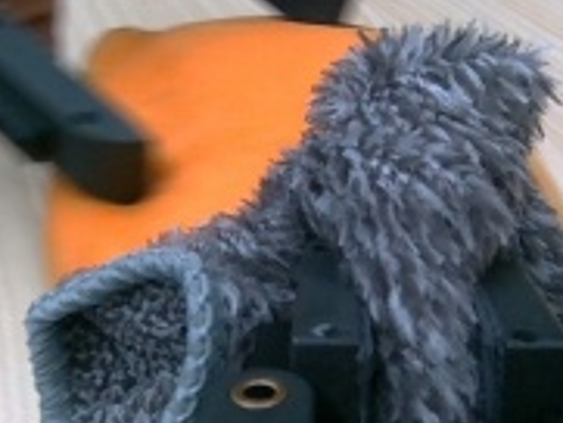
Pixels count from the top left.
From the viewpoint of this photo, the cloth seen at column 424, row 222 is 8.1 cm away.
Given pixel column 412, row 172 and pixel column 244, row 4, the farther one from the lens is pixel column 244, row 4.
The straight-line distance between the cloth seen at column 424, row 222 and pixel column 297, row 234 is 1.9 cm.
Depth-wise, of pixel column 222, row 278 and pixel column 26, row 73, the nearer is pixel column 222, row 278.
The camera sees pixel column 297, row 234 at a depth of 9.2 cm.
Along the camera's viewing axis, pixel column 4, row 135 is 13.6 cm out.
